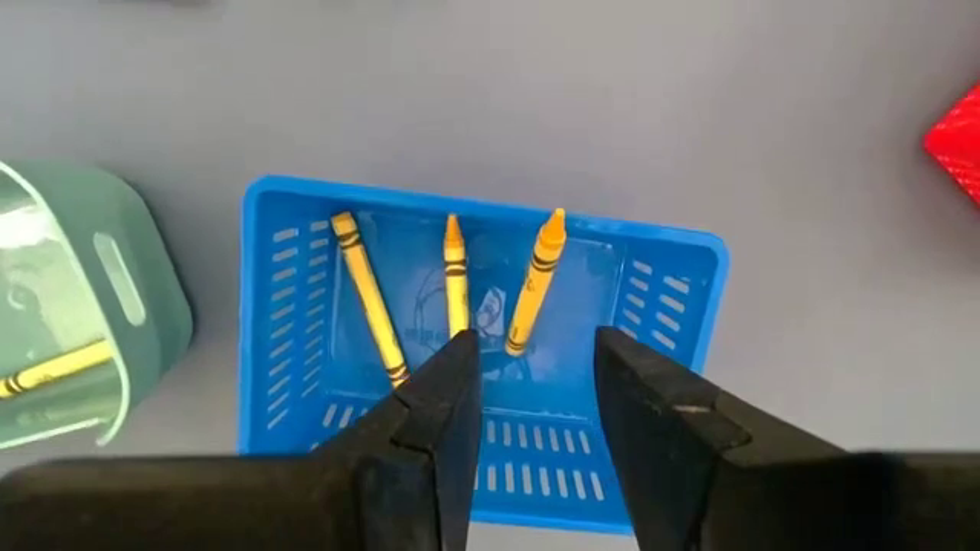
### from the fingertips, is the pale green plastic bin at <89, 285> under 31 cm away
yep

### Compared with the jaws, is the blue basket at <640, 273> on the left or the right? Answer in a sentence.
Pretty sure it's right.

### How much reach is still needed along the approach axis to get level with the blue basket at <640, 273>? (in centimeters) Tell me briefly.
9.1 cm ahead.

